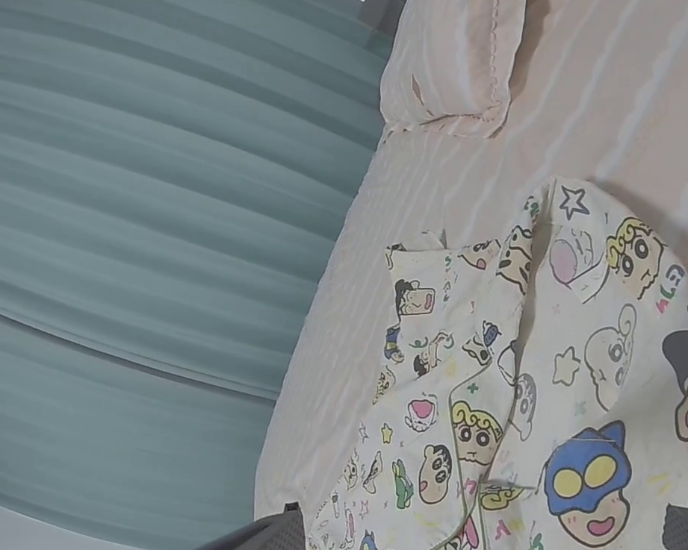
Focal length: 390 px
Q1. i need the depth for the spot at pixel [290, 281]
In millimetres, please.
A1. 1720 mm

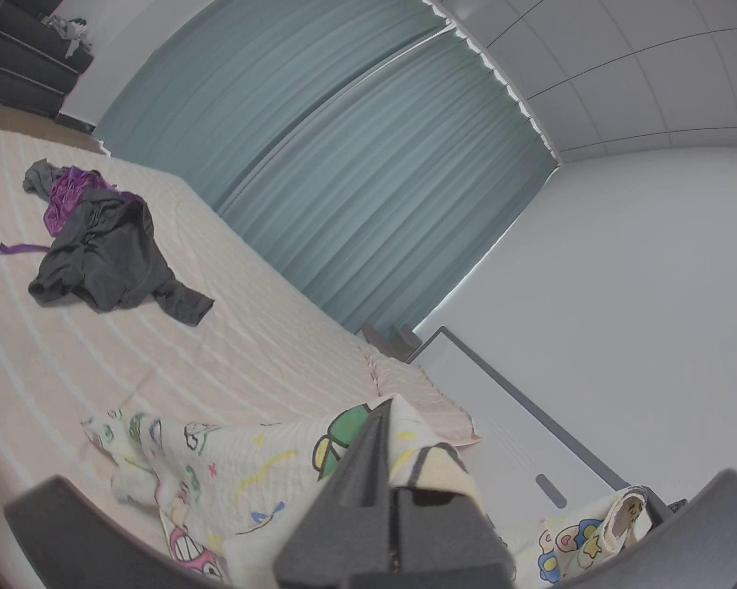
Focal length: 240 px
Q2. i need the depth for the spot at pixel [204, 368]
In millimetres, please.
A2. 455 mm

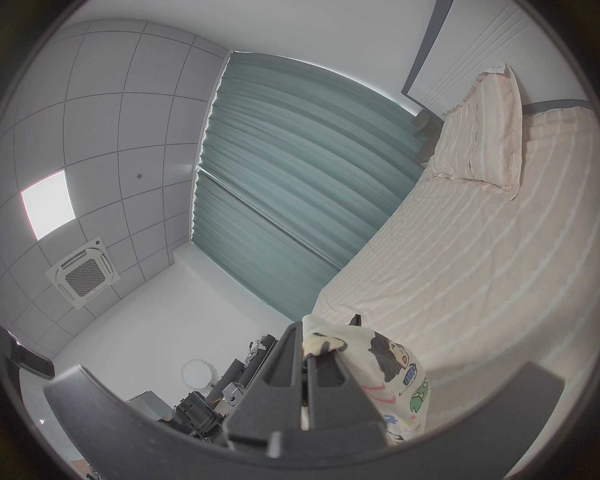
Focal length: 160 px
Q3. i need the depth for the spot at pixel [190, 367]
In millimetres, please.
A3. 1744 mm

